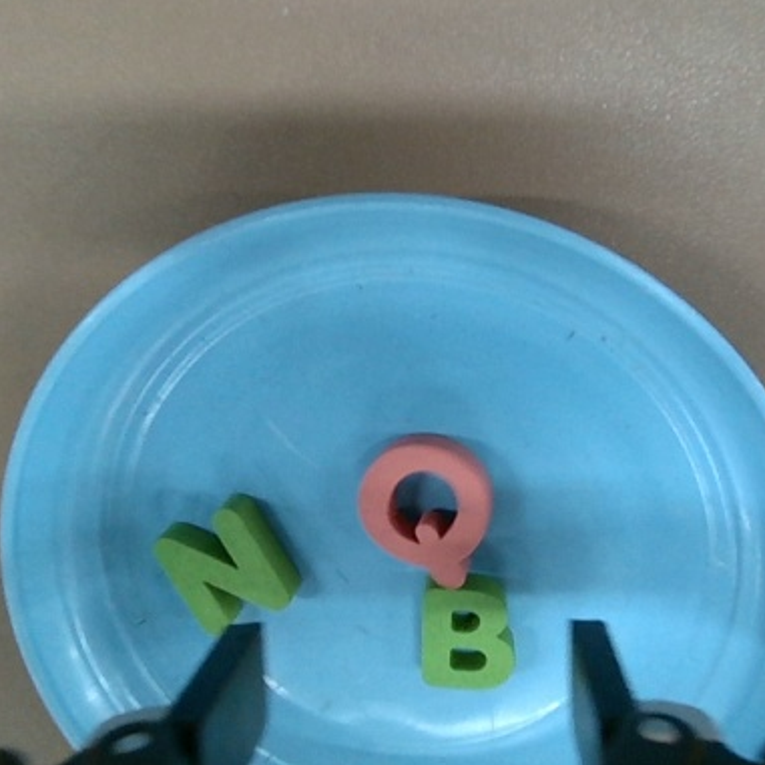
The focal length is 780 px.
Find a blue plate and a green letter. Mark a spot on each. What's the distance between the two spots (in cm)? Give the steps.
Blue plate: at (308, 334), depth ≈ 18.1 cm
Green letter: at (468, 645), depth ≈ 19.8 cm
Gap across the image ≈ 8.7 cm
Depth gap = 19.8 - 18.1 = 1.7 cm
Total distance = sqrt(gap across the image^2 + depth gap^2) = sqrt(8.7^2 + 1.7^2) = 8.9 cm
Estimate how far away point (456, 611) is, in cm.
20.0
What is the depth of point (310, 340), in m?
0.18
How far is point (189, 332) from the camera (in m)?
0.18
